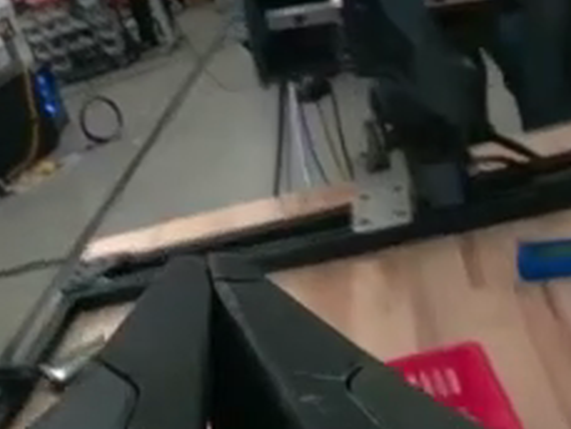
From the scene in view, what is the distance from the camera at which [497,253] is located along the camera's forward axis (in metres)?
0.67

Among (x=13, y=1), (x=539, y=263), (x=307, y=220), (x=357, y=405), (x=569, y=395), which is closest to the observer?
(x=357, y=405)

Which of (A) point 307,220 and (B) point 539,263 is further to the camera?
(A) point 307,220

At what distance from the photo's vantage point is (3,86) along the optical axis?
13.961 feet

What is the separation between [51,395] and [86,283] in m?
0.17

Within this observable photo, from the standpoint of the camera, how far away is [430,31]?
1.098 ft

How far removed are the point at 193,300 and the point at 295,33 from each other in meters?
0.29

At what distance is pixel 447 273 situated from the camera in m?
0.66

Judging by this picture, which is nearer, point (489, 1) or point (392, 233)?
point (489, 1)

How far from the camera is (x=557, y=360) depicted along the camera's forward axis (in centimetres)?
53.8

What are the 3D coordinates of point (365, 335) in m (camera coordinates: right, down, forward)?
(0.054, 0.087, 0.619)

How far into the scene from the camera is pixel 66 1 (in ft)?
16.78

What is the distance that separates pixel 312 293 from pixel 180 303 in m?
0.61

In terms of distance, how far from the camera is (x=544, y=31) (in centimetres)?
35.5

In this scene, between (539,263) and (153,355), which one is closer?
(153,355)

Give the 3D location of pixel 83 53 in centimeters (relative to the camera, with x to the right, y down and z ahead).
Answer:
(-136.4, -108.6, 528.2)

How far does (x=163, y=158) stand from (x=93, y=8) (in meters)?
1.82

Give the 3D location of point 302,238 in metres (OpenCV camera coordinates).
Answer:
(0.013, 0.021, 0.759)

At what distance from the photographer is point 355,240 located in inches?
28.68

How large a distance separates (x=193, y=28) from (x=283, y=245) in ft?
16.19

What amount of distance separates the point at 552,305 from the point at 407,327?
0.313 ft

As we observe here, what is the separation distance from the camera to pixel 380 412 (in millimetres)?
68

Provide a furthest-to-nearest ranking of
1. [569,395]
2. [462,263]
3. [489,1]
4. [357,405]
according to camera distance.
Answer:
[462,263]
[569,395]
[489,1]
[357,405]
